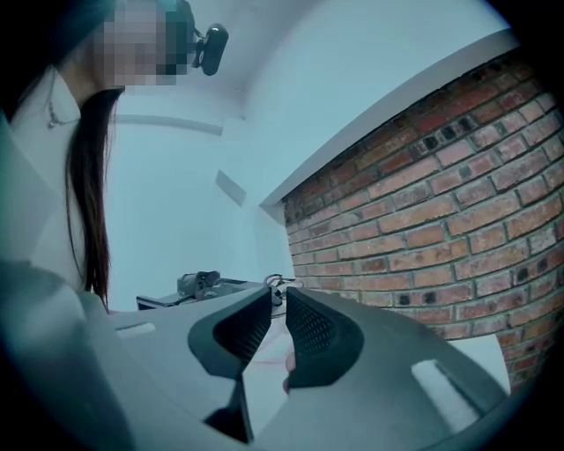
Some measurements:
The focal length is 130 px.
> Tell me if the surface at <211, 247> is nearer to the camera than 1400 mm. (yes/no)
Yes
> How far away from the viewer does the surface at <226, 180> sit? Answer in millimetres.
715 mm
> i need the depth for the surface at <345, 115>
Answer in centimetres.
30.2 cm
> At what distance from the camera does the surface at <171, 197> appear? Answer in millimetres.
592 mm
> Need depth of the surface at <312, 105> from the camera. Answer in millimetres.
386 mm
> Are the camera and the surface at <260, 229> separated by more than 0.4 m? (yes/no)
Yes
